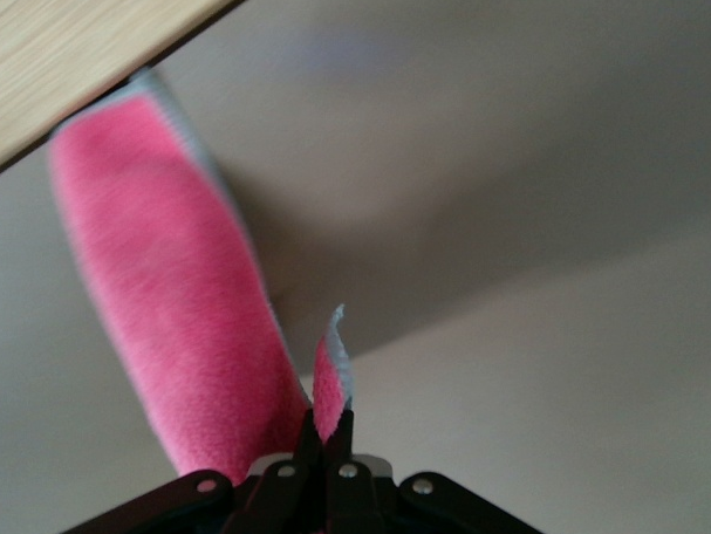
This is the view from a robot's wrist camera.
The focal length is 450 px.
1. Tell me how far it is between pixel (360, 132) and pixel (448, 410). (Unit: m)
Roughly 0.174 meters in a straight line.
2. I wonder if pixel (374, 172) is further away from the camera than pixel (193, 506).
Yes
3. I'd like the distance from the camera to pixel (62, 513). (Unit: m)
It's about 0.329 meters away.
4. Work out how much farther pixel (448, 410) lies from the camera than pixel (293, 136) does. (Unit: m)
0.076 meters farther.
5. What distance is there between pixel (293, 136) and pixel (374, 172) (m)?
They're about 0.039 meters apart.
6. What is the distance between pixel (193, 506) and pixel (62, 513), measured point to point (m)?
Somewhere around 0.314 meters.
7. how far away is pixel (360, 132) from the camera in this shot
(Unit: m)
About 0.197 meters.
